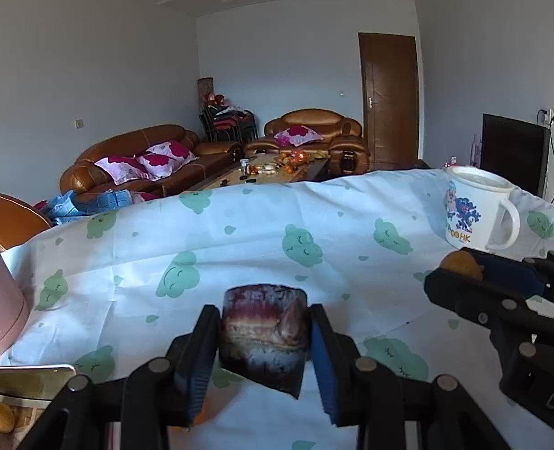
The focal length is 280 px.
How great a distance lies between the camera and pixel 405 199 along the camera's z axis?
1.233ft

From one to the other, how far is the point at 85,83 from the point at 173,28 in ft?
6.475

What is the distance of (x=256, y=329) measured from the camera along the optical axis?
0.095 m

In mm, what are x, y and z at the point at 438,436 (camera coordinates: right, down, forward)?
(42, 52, 45)

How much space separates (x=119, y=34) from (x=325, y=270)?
12.038ft

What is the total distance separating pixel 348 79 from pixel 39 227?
4.122 meters

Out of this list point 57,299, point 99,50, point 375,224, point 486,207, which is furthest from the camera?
point 99,50

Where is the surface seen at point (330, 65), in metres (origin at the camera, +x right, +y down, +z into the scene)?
(0.826, -2.401, 3.642)

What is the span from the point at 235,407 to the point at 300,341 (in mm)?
100

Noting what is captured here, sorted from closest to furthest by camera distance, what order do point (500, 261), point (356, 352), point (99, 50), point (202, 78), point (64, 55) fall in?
point (356, 352), point (500, 261), point (64, 55), point (99, 50), point (202, 78)

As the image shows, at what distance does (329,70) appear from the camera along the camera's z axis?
367.0cm

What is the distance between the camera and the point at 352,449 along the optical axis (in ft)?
0.383

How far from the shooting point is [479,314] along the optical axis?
3.50 inches

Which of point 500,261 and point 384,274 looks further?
point 384,274

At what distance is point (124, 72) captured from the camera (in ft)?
8.517

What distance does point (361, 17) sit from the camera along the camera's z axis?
320.1cm

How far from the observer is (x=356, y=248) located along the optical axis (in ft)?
1.075

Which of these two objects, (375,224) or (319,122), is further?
(319,122)

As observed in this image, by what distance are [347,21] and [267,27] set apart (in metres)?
1.246

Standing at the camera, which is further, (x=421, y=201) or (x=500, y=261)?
(x=421, y=201)

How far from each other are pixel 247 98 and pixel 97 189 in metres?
2.969

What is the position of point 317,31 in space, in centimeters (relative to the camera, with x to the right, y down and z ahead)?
(64.9, -295.7, 345.4)

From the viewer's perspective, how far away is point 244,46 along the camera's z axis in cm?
377.6
